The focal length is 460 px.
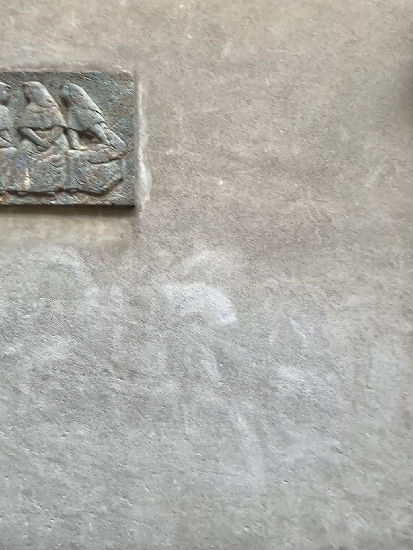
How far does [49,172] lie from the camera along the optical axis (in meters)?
1.97

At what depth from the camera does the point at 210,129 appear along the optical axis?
2.06 metres

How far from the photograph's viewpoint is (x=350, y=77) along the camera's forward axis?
209 centimetres

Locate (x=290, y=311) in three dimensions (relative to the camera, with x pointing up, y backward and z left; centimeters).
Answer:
(-19, -203, -38)

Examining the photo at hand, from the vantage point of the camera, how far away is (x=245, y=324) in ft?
6.63

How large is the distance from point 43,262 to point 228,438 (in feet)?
3.65

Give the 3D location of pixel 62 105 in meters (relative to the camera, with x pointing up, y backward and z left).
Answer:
(0.71, -1.99, 0.62)

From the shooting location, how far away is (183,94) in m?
2.05

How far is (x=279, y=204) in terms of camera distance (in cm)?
205

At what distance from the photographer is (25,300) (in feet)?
6.51

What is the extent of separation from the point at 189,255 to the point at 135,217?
0.29m

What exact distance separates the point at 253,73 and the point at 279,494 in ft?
6.14

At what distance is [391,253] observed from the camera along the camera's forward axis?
2.03 metres

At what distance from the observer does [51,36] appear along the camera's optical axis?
6.68 feet

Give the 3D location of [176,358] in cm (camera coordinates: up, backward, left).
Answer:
(-39, -201, 13)

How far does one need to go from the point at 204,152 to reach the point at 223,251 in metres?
0.45

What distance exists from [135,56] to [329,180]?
1.03 meters

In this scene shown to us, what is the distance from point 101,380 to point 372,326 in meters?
1.21
